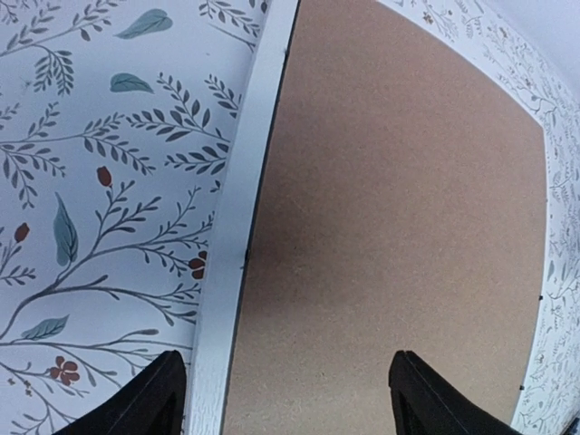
<question>Give me the difference in range between pixel (438, 328) and pixel (133, 136), the first being farther. Answer in meters. Leave out the unit.</question>
<answer>0.047</answer>
<question>Give me the difference in range between pixel (335, 70) and pixel (180, 276), the first being farther. Answer in meters. Leave out the unit.</question>
<answer>0.031</answer>
<question>Give me the difference in range between pixel (394, 301) and pixel (213, 380), the first being farther. Answer in meters. Leave out the unit.</question>
<answer>0.038</answer>
<question>Depth reading at pixel (320, 372) (meters)? Leave out the unit.</question>
<answer>0.145</answer>
